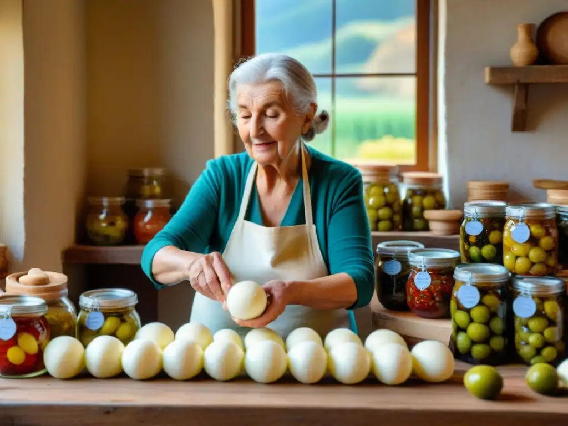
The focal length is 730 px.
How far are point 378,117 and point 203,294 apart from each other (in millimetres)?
2033

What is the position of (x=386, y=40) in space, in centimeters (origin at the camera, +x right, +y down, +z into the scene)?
(49, -83, 353)

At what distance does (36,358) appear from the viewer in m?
1.45

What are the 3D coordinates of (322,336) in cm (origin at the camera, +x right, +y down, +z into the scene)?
(11, 34, 202)

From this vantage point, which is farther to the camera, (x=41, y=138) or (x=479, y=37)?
(x=479, y=37)

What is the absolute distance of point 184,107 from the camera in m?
3.30

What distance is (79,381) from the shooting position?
1.43 metres

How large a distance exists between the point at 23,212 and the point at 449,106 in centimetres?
186

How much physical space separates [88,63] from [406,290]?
1938mm

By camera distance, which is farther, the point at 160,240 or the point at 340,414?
the point at 160,240

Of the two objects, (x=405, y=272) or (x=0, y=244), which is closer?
(x=405, y=272)

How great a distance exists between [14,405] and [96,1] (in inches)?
93.9

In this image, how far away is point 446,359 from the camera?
1.45m

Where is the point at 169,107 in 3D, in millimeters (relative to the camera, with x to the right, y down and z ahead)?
(-517, -477, 3307)

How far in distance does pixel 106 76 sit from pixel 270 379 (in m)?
2.24

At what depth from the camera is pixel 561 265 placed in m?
1.80

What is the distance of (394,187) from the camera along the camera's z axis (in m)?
3.25

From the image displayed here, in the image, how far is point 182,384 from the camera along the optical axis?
142cm

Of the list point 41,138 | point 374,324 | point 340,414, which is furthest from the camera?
point 41,138

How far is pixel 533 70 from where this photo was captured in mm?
3080

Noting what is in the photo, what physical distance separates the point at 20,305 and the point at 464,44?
2.44 m

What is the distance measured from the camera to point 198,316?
2.14 meters

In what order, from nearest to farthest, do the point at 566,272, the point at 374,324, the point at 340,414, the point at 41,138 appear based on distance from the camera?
the point at 340,414, the point at 566,272, the point at 374,324, the point at 41,138
